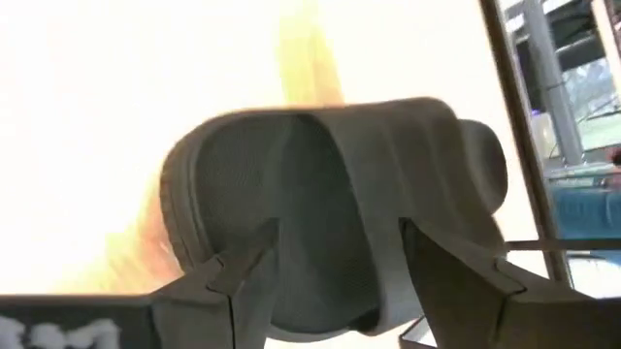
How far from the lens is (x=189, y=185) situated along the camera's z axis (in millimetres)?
106

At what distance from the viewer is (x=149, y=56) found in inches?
5.20

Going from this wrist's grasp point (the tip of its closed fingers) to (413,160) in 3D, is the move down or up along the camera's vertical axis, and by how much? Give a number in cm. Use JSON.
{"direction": "up", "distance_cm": 2.6}

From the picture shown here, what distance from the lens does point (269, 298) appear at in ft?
0.283

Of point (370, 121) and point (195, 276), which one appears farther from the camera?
point (370, 121)

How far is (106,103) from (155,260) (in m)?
0.063

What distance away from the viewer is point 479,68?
411mm

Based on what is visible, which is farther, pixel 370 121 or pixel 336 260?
pixel 370 121

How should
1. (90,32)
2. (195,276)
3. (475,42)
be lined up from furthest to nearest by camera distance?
(475,42), (90,32), (195,276)

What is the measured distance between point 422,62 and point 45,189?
0.983ft

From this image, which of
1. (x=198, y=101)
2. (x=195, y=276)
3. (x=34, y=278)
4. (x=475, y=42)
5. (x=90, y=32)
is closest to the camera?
(x=195, y=276)

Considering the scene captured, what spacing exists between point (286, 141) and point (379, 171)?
0.160 feet

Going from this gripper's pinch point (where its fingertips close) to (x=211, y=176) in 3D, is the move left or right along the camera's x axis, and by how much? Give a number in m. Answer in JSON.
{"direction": "left", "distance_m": 0.047}

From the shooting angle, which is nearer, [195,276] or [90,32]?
[195,276]

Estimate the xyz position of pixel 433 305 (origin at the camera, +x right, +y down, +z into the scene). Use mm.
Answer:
(33, 35, 84)

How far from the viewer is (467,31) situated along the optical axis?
1.327 feet

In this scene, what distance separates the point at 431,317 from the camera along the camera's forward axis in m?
0.086

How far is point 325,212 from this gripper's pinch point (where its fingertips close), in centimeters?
3.0

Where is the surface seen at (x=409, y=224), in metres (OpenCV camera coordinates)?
(0.031, 0.016, 0.100)

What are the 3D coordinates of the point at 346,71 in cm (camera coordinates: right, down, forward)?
(2.4, -7.3, 21.9)

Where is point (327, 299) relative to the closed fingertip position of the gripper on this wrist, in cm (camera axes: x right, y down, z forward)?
(-0.4, 3.4, 2.3)

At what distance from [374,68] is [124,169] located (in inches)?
7.45

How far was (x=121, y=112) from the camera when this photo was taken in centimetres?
12.2

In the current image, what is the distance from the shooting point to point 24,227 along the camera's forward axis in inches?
3.88

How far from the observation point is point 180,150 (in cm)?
11.1

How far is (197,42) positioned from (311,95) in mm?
71

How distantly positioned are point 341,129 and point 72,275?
11.7cm
